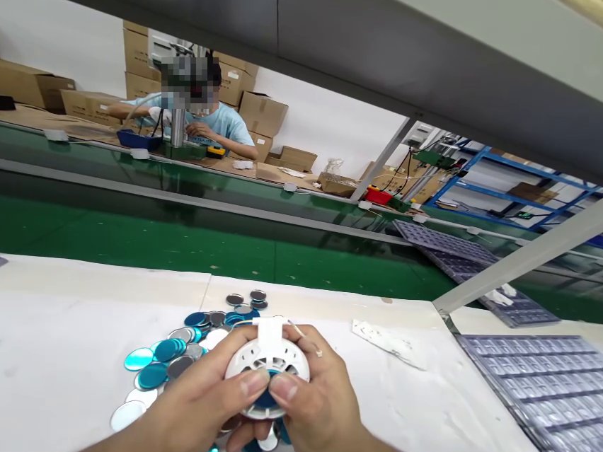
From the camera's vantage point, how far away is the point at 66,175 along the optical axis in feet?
1.738

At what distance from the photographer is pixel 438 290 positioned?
0.585 meters

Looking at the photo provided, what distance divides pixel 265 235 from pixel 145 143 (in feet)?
2.181

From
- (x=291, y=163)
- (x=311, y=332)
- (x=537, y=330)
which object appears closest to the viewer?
(x=311, y=332)

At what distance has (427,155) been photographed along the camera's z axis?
1042 mm

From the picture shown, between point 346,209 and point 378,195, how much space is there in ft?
0.606

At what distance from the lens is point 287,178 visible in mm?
1026

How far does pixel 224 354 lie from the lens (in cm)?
16.7

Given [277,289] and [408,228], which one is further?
[408,228]

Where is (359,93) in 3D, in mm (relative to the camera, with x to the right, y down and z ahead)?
(176, -537, 704)

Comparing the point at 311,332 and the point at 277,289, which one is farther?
the point at 277,289

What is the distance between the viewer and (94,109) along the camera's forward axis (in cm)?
190.9

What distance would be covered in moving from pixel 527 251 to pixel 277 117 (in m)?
2.361

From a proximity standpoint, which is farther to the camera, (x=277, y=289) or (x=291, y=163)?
(x=291, y=163)

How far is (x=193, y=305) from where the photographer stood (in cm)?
31.8

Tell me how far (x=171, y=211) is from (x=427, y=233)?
45.31 inches

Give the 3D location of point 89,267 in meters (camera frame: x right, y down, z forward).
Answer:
(-0.329, 0.085, 0.329)

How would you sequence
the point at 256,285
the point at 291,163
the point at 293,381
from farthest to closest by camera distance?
the point at 291,163, the point at 256,285, the point at 293,381

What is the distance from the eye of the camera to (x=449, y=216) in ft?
4.808

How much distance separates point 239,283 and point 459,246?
84.2 centimetres

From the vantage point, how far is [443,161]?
0.965 m

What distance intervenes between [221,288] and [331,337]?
0.202m

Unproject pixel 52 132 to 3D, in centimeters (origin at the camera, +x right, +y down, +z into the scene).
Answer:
(-79.8, -39.9, 69.3)
